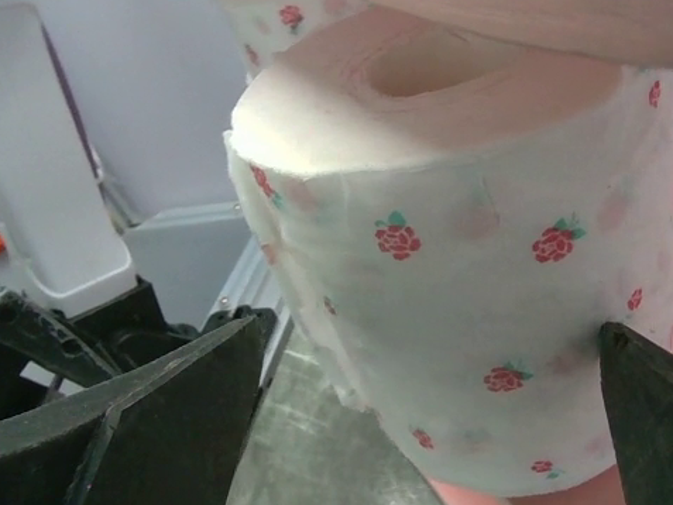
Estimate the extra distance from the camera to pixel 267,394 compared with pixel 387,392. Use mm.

370

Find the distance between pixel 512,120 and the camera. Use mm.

102

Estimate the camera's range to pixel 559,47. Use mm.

53

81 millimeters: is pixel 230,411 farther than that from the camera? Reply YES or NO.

YES

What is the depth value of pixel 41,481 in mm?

79

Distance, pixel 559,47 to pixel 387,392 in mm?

111

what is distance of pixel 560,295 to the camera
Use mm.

120

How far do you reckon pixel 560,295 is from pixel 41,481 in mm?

92

